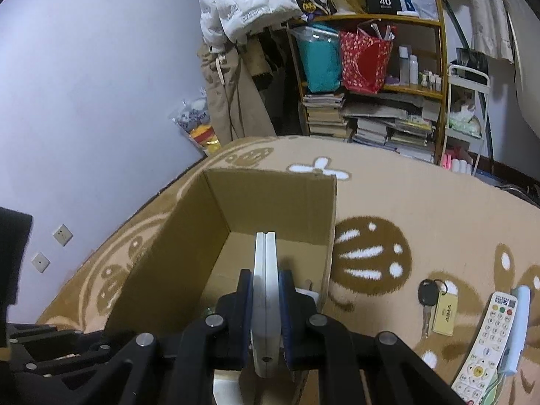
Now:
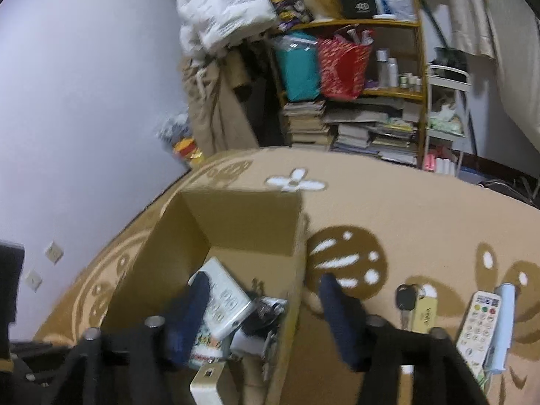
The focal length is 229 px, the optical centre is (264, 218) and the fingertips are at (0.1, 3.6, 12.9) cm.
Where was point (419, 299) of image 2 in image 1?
[441, 295]
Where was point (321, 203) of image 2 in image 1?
[345, 193]
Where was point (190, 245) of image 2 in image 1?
[208, 230]
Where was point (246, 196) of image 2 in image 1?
[277, 177]
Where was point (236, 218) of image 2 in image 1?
[261, 202]
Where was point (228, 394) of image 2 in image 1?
[248, 388]
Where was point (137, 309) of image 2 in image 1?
[150, 294]
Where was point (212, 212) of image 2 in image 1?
[236, 194]
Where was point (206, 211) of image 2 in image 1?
[230, 193]
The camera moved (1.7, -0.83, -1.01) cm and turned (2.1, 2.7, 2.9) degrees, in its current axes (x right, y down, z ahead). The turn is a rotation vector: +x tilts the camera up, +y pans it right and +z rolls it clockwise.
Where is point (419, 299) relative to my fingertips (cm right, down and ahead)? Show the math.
Match in image 1: (441, 295)
Lens distortion: too large to triangulate
Depth ≈ 20.3 cm
Right of the camera ≈ 17.6 cm
Down from the camera ≈ 9.2 cm
Offset = (right, down, depth) - fingertips = (17.6, 9.2, 20.3) - (0.1, 3.6, 12.9) = (17.5, 5.6, 7.4) cm
Between the fingers? no
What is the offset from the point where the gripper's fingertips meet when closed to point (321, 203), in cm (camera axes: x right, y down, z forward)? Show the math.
Match in image 1: (345, 193)
Lens distortion: too large to triangulate
Depth ≈ 34.6 cm
Right of the camera ≈ 8.9 cm
Down from the camera ≈ -2.3 cm
Offset = (right, down, depth) - fingertips = (8.9, -2.3, 34.6) - (0.1, 3.6, 12.9) = (8.8, -5.9, 21.7) cm
Between the fingers? no
